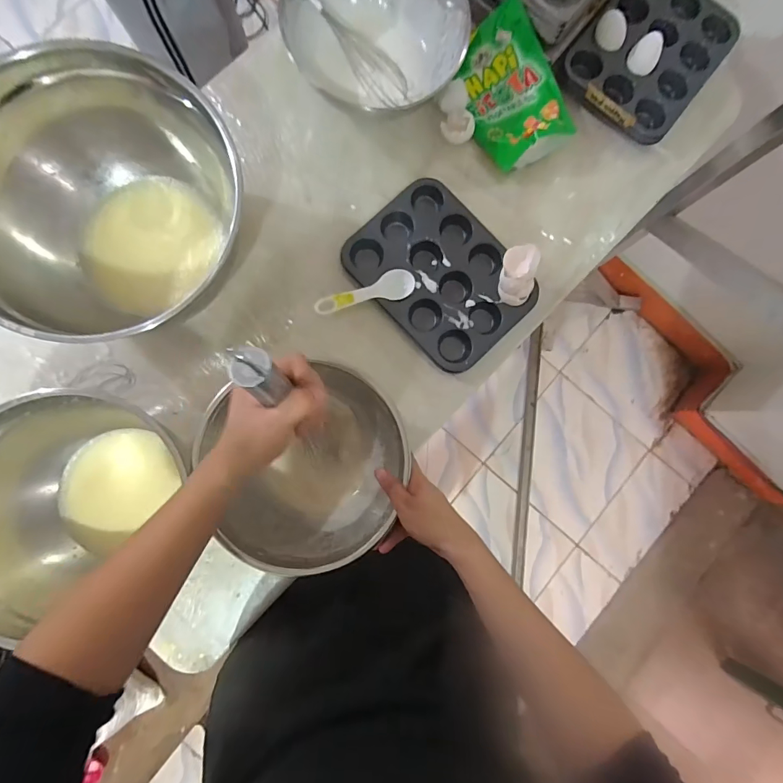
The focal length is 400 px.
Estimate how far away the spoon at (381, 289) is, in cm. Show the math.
Edge pixels: (320, 314), (414, 277)
Physical size parallel to the image plane ≈ 14.3 cm
Apparent size = √((414 - 320)² + (314 - 277)²) = 101 px
Distance = focal length × physical size / apparent size = 400 × 14.3 / 101 = 56.6 cm
